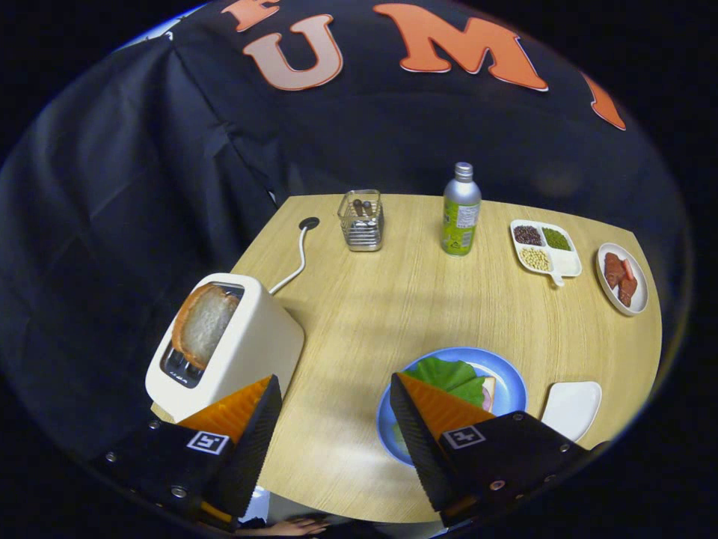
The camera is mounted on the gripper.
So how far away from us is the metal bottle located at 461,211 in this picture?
37.0 cm or so.
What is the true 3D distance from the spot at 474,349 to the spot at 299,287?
That's roughly 34.4 cm.
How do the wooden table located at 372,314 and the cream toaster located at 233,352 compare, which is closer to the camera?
The cream toaster, I think.
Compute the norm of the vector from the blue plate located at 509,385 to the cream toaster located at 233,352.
Close to 35.6 cm.
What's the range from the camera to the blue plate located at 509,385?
25.7 cm, roughly.
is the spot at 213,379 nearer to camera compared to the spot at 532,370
Yes
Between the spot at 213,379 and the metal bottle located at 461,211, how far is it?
About 43.1 cm, straight-line.
